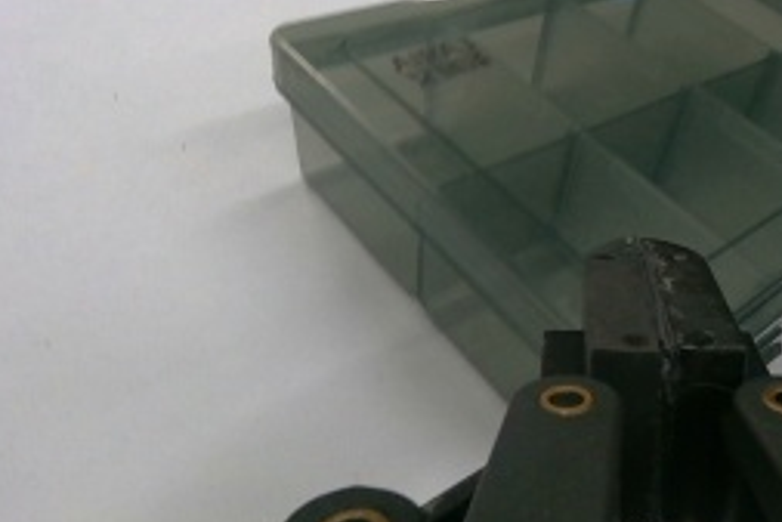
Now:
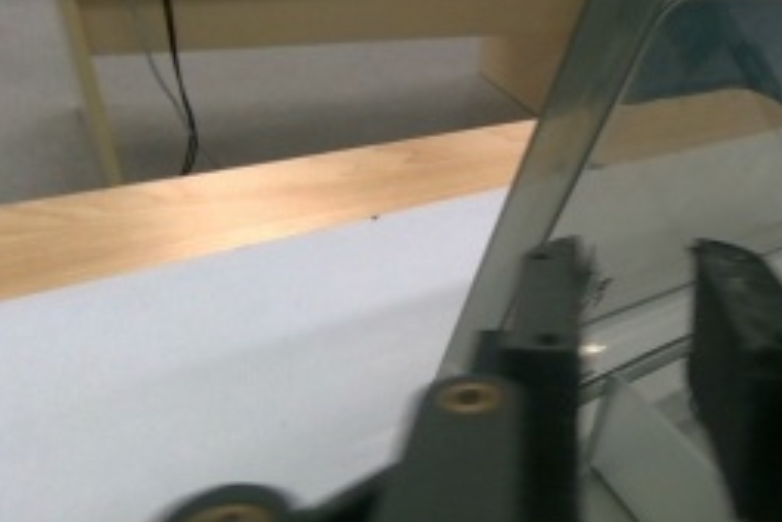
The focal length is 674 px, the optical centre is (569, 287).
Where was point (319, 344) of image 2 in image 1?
[155, 38]
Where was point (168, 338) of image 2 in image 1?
out of view
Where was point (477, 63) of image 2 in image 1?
out of view
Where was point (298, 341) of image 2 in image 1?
[131, 35]
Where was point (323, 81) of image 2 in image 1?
out of view
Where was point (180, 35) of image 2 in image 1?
out of view
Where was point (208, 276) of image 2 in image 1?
out of view
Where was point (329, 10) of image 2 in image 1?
out of view
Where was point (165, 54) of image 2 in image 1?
out of view
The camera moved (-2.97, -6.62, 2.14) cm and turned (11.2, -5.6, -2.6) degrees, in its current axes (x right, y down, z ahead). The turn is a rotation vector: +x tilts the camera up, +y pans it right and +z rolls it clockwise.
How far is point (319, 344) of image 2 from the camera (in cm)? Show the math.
Match in image 1: (155, 38)
Lens distortion: small
Corrected for the turn = (155, 38) rotated by (-11.2, 5.6, 2.6) degrees = (266, 173)
Parallax in y = 173 - 344 = -171 px
Pixels from centre = 173 - 287 = -114 px
Depth = (focal length * move down - pixels from centre * move ahead) / parallax = (674 * (-6.62) - (-114) * 2.14) / (-171) = (-4461.88 - (-243.96)) / (-171) = -4217.92 / (-171) = 24.7 cm
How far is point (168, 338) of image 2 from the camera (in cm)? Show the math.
Match in image 1: out of view, so can't triangulate
Depth by eye ~ 23.2 cm
